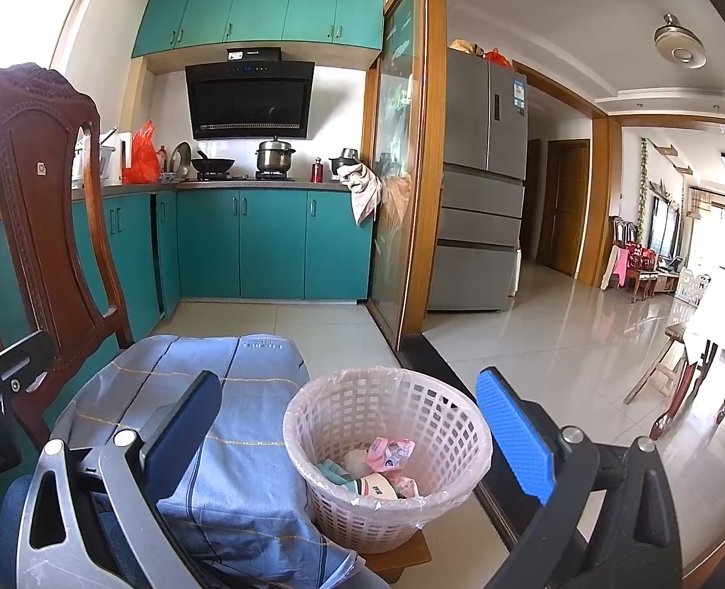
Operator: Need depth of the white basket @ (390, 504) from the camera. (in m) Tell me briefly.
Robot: It's about 0.25 m away.
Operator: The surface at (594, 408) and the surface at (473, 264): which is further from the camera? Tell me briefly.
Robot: The more distant is the surface at (473, 264).
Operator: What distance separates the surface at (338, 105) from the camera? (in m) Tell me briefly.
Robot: Close to 2.04 m.
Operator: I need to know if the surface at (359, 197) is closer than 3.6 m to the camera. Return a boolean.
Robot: True
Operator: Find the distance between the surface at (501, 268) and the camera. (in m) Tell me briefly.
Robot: The camera is 2.01 m from the surface at (501, 268).
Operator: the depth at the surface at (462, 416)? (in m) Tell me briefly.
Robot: Around 0.43 m.
